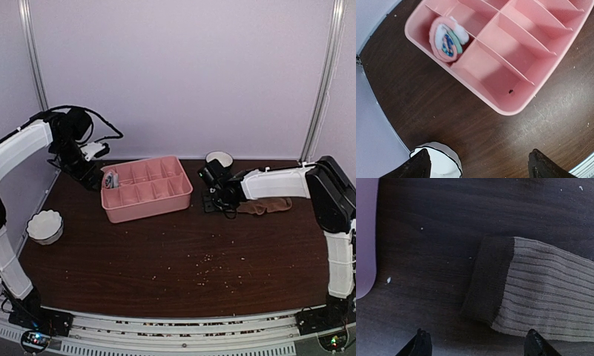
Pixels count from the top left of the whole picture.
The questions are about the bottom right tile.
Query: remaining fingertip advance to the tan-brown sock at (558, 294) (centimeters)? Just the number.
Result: 4.8
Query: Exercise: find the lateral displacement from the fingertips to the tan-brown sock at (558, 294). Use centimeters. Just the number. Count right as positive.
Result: 7.4
